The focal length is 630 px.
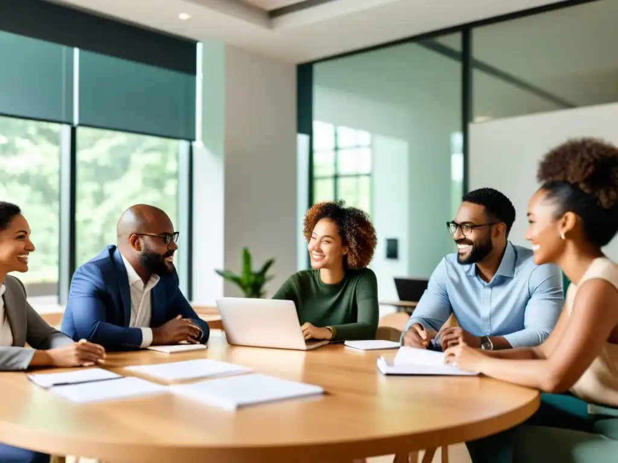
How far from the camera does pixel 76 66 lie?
5.48 m

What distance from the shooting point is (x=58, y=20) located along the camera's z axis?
5.37 meters

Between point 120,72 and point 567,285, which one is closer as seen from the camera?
point 567,285

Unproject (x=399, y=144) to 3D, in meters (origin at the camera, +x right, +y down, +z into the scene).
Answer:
(0.89, -0.86, 6.18)

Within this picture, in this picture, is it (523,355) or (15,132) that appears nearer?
(523,355)

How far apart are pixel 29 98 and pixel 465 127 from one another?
3813 mm

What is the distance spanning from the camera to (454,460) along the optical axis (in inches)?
132

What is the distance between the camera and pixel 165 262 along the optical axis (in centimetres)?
265

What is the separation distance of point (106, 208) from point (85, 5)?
1771 mm

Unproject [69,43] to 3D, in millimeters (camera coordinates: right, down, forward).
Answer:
(-2076, -1631, 5426)

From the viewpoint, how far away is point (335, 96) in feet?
22.5

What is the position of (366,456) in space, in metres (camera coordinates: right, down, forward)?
(0.11, 0.44, 1.21)

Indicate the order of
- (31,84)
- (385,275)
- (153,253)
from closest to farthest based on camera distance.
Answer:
(153,253) < (31,84) < (385,275)

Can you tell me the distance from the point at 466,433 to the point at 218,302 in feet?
4.38

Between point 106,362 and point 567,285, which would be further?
point 567,285

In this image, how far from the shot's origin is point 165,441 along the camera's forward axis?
121cm

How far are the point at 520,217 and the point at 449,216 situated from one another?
0.71 metres

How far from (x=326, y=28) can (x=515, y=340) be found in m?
4.38

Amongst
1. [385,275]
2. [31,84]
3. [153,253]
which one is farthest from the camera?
[385,275]

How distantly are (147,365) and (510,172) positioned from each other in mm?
4234

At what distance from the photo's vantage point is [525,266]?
8.15 feet

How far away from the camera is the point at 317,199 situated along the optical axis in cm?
711

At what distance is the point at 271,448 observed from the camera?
1186 mm
